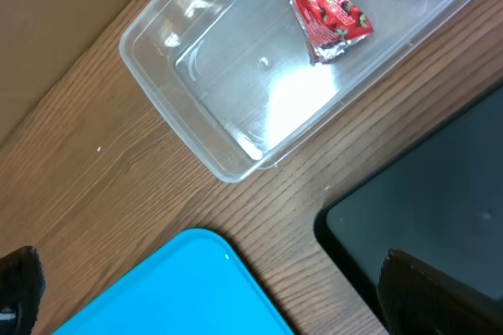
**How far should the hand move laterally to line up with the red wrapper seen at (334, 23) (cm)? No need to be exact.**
Approximately 12 cm to the right.

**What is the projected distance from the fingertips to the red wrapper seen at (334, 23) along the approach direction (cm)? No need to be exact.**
That'd be 29 cm.

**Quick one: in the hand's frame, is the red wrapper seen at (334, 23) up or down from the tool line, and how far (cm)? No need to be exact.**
Offset is 3 cm up.

